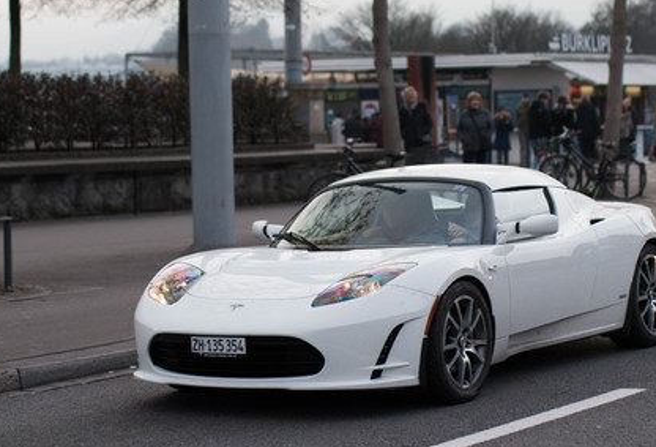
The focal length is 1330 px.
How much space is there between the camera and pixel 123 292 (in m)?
11.7

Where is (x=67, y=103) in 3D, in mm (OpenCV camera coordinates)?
(-4055, -1862, 20482)

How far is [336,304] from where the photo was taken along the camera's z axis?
6.91m

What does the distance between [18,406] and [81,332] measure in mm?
2012

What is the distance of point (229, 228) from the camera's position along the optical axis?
14.1 metres

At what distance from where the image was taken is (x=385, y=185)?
27.4 ft

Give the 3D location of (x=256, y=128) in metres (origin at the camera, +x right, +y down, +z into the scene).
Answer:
(-1.29, -1.70, 23.83)

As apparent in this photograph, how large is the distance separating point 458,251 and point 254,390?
1.40 metres

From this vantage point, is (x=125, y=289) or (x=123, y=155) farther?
(x=123, y=155)

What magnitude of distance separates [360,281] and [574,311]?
1.98 metres

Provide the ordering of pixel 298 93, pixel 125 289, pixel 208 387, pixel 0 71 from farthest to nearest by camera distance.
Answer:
pixel 298 93 → pixel 0 71 → pixel 125 289 → pixel 208 387

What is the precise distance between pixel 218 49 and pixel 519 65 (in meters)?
41.8

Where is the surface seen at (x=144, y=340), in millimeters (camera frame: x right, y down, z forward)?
(-1015, 645, 7310)

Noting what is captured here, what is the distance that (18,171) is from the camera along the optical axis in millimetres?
18203

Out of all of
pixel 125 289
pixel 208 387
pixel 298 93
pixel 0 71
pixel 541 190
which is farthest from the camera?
pixel 298 93

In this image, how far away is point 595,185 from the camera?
2210cm

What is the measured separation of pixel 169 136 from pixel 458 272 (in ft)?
51.0

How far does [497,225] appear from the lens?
26.4 ft

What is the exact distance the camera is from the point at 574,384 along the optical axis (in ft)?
26.2

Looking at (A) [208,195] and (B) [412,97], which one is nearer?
(A) [208,195]

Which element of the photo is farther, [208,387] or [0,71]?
[0,71]

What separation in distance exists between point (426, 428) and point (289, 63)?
74.0 ft

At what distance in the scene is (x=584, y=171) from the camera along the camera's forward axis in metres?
22.1
